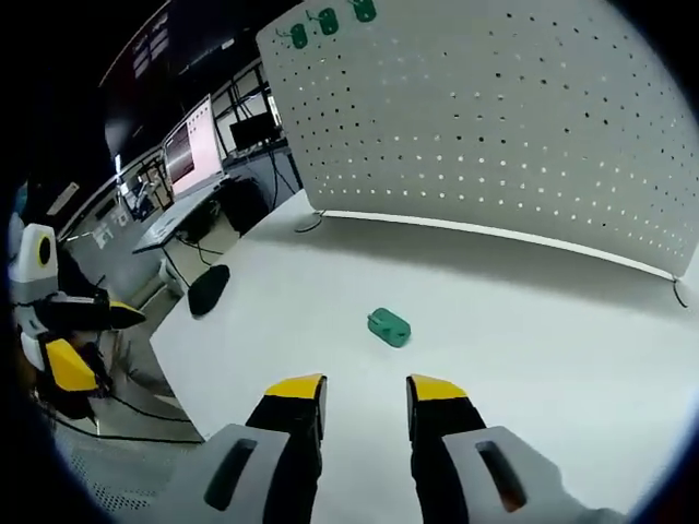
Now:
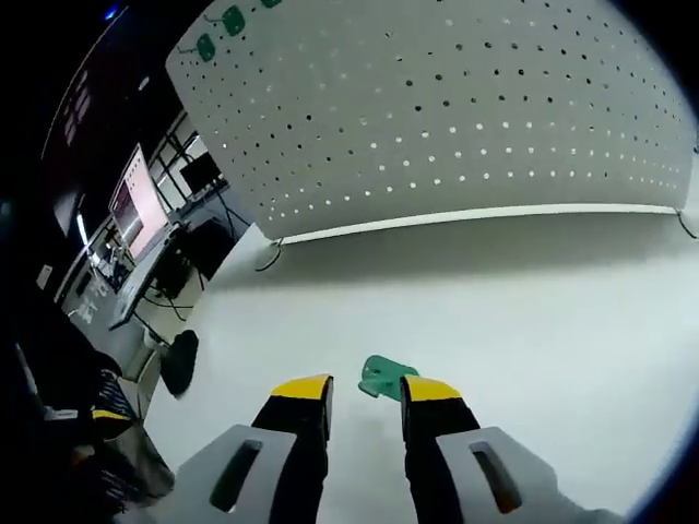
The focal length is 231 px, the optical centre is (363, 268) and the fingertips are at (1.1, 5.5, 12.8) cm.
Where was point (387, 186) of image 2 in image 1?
[422, 190]
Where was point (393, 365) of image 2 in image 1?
[396, 319]
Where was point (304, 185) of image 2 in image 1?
[356, 172]
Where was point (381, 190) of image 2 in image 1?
[417, 193]
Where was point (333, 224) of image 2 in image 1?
[372, 210]
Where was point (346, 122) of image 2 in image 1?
[402, 134]
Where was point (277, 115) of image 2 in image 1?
[349, 112]
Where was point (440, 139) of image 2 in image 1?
[471, 165]
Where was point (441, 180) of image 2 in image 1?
[465, 197]
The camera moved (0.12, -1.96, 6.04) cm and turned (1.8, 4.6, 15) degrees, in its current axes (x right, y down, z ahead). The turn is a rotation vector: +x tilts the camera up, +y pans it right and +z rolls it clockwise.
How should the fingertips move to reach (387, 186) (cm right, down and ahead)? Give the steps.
In image 1: (422, 190)
Lens distortion: small
Corrected for the turn = (422, 190) rotated by (-1.8, -4.6, -15) degrees = (382, 189)
Shift in x = 382 - 387 = -5 px, too small to triangulate
Depth by eye ≈ 23.4 cm
Right of the camera ≈ 2.5 cm
Down from the camera ≈ -8.7 cm
Offset = (right, down, depth) - fingertips = (2.5, -8.7, 23.4) - (1.1, 5.5, 12.8) = (1.4, -14.2, 10.6) cm
Would closing now pinch that exact spot? no
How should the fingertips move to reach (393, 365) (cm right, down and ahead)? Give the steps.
In image 1: (396, 319)
Lens distortion: too large to triangulate
Depth by eye ≈ 14.5 cm
Right of the camera ≈ 2.0 cm
Down from the camera ≈ 6.5 cm
Offset = (right, down, depth) - fingertips = (2.0, 6.5, 14.5) - (1.1, 5.5, 12.8) = (0.9, 1.0, 1.7) cm
Would closing now pinch that exact spot? no
